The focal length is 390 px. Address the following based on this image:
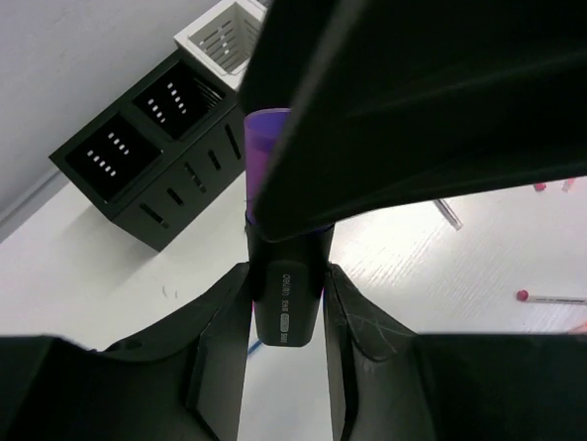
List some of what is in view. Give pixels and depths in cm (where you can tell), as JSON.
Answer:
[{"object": "stubby purple-and-black highlighter", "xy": [287, 308], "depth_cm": 14.1}, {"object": "black organiser", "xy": [146, 160]}, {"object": "white organiser", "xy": [225, 37], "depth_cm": 49.2}]

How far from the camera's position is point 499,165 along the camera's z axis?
0.079m

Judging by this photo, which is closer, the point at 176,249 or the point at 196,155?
the point at 196,155

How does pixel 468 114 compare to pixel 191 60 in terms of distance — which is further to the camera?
pixel 191 60

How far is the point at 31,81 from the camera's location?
0.501 m

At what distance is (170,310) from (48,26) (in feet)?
1.235

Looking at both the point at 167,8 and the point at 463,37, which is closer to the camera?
the point at 463,37

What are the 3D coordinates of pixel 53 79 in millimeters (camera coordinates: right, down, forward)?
(-319, -187, 521)

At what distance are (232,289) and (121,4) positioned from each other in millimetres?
556

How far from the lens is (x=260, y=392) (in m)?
0.439

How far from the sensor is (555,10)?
63 mm

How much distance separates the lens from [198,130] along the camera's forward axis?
41.0cm

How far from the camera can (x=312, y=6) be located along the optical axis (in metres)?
0.125

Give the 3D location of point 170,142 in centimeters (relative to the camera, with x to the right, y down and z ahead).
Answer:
(-12.8, -8.1, 40.7)

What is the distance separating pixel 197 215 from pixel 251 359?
19.5cm

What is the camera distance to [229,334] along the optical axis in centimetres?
11.2

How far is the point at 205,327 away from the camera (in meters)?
0.086

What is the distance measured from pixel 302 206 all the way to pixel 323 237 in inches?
1.35
